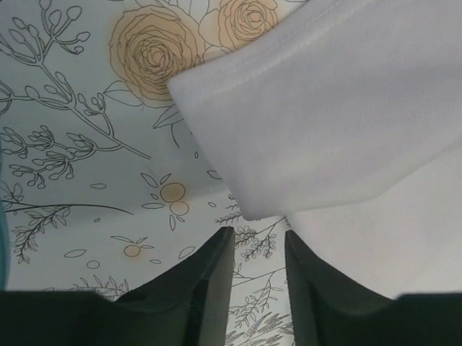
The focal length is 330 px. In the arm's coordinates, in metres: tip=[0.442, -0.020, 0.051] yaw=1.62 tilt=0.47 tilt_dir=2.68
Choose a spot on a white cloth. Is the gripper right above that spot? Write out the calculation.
White cloth: at (404, 126)
Going straight down, the gripper lands at: (248, 215)
Offset right in the image ~ 0.080 m
Offset up in the image ~ 0.039 m
Image right, in the arm's axes = (cos(yaw), sin(yaw)) = (cos(1.62), sin(1.62)) = (-0.049, 0.999)
Image up, in the arm's axes = (-sin(yaw), cos(yaw)) = (-0.999, -0.049)
Move = offset right * image right + offset up * image up = 0.080 * (-0.049, 0.999) + 0.039 * (-0.999, -0.049) = (-0.043, 0.078) m
Target = tip + move = (0.442, -0.020) + (-0.043, 0.078) = (0.399, 0.058) m
Length of the move = sqrt((-0.043)**2 + 0.078**2) = 0.089 m
Lined up (within 0.02 m)? 0.089 >= 0.02, so no
